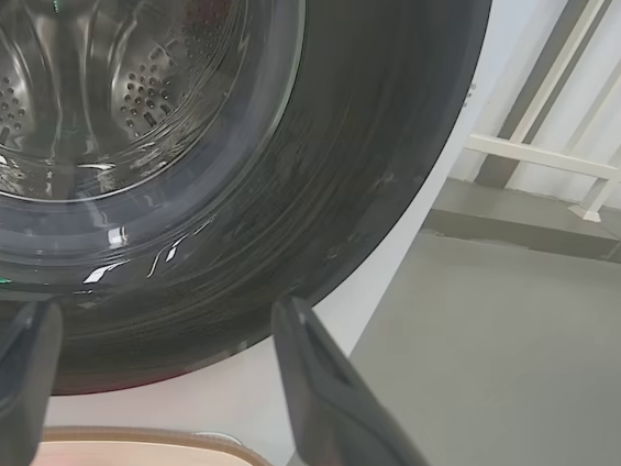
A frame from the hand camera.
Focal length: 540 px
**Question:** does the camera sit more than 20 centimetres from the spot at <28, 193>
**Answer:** yep

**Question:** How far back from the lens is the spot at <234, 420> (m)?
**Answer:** 0.489 metres

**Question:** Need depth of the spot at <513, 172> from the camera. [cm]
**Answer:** 162.3 centimetres

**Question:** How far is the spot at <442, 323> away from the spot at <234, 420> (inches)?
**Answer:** 30.8 inches

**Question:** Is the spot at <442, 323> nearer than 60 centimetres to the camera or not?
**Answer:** nope

